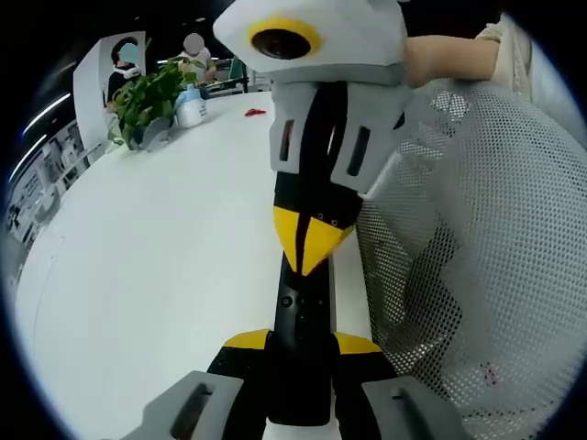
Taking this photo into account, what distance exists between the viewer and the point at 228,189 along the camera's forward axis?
9.44 inches

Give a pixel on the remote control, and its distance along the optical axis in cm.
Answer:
(298, 307), 13.3 cm

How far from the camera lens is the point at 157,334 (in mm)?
111

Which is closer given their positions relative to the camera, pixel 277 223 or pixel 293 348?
pixel 293 348

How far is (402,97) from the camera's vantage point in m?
0.07

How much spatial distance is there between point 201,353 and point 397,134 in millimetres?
187

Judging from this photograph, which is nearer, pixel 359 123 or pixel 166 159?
pixel 359 123

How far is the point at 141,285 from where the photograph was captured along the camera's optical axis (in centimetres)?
13.8

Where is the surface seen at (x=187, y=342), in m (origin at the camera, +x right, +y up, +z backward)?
(-0.090, -0.082, -0.113)

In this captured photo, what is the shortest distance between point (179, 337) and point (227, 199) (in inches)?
6.63

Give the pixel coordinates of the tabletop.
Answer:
(164, 256)

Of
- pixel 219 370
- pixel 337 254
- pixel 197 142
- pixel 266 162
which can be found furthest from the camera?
pixel 197 142

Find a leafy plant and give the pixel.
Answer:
(148,96)

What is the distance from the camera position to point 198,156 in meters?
0.32

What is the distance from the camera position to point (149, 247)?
17.1 centimetres

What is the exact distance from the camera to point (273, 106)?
0.62 meters

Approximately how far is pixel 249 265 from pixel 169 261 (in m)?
0.09

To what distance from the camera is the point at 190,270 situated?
0.16 m

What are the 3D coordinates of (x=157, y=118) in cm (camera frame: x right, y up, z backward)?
(-40.0, 31.9, -33.8)

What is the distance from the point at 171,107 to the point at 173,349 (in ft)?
1.99

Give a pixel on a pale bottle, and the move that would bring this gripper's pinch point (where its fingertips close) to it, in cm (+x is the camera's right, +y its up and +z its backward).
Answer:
[191,109], offset (-35.3, 44.8, -31.1)
